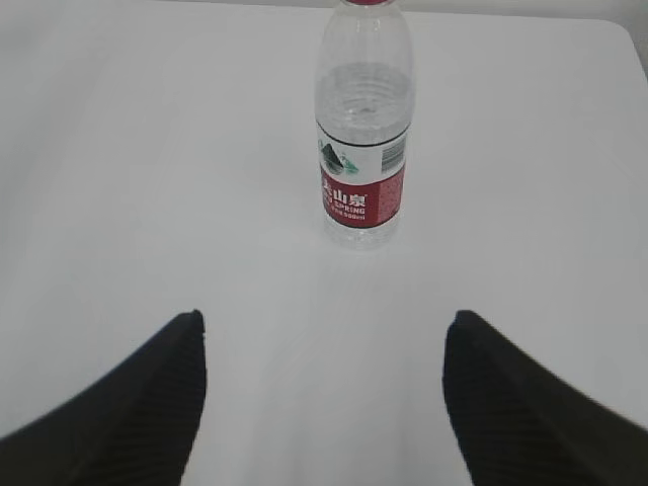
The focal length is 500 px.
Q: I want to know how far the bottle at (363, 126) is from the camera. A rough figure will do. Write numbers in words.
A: thirty centimetres
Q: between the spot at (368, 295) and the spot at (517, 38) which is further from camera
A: the spot at (517, 38)
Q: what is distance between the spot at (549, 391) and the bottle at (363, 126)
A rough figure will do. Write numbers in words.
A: twenty-three centimetres
